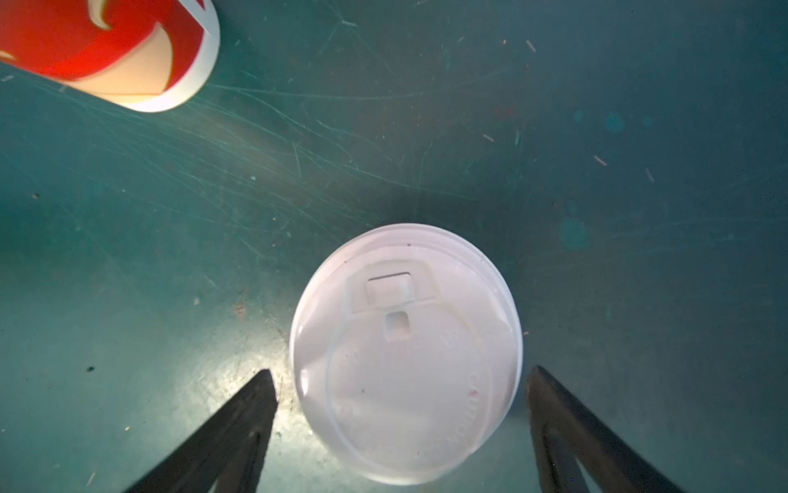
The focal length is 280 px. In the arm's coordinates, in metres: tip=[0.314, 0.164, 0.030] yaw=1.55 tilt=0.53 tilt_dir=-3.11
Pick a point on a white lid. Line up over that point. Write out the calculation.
White lid: at (406, 339)
Going straight down, the gripper lands at: (394, 391)
Offset right in the image ≈ 0.005 m
Offset up in the image ≈ 0.016 m
Image right, in the arm's axes = (cos(yaw), sin(yaw)) = (cos(1.55), sin(1.55)) = (0.021, 1.000)
Image up, in the arm's axes = (-sin(yaw), cos(yaw)) = (-1.000, 0.021)
Move = offset right × image right + offset up × image up = 0.005 × (0.021, 1.000) + 0.016 × (-1.000, 0.021) = (-0.016, 0.005) m
Goal = tip + move = (0.314, 0.164) + (-0.016, 0.005) = (0.298, 0.169) m
Length of the move = √((-0.016)² + 0.005²) = 0.017 m
Already lined up (within 0.02 m)? 0.017 < 0.02, so yes
